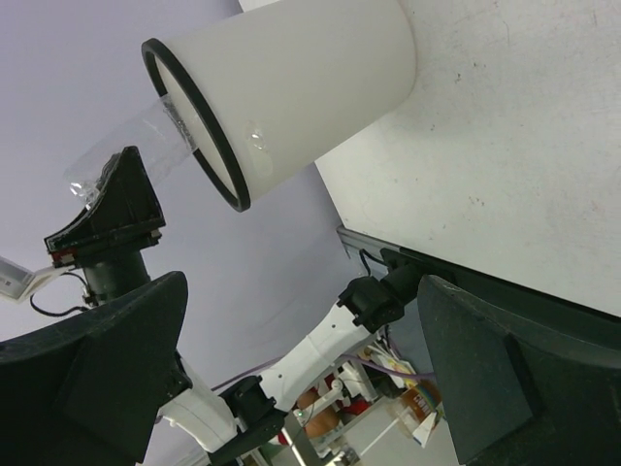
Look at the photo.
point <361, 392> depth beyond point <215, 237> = 30.5 inches.
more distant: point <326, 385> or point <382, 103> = Point <326, 385>.
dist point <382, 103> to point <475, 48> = 4.2 inches.
